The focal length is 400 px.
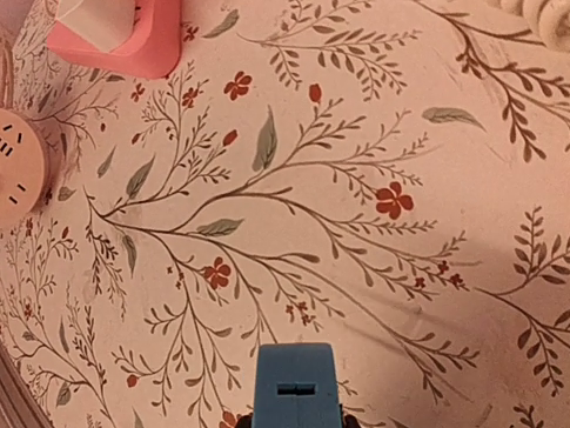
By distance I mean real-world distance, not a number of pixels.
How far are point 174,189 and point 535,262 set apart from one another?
0.574 feet

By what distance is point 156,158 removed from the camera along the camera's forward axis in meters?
0.225

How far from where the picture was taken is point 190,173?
206 mm

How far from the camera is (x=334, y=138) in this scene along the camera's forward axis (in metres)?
0.164

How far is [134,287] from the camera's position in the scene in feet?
0.711

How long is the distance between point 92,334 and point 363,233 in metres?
0.192

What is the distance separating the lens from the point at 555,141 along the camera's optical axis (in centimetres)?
11.6

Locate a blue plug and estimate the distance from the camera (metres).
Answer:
(294,419), 0.066 metres

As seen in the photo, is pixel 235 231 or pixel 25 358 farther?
pixel 25 358

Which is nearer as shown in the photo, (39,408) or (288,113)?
(288,113)

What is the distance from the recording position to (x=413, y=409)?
4.96 inches

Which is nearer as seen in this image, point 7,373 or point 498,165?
point 498,165

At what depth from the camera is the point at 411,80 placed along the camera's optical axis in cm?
14.9

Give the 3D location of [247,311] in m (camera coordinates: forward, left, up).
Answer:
(0.171, 0.017, -0.042)

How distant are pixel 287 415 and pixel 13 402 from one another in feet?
1.272

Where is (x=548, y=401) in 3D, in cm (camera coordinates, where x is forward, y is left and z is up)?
(10.2, -8.6, -6.1)

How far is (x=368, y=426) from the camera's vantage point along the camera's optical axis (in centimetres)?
13.3

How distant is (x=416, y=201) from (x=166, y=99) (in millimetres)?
165
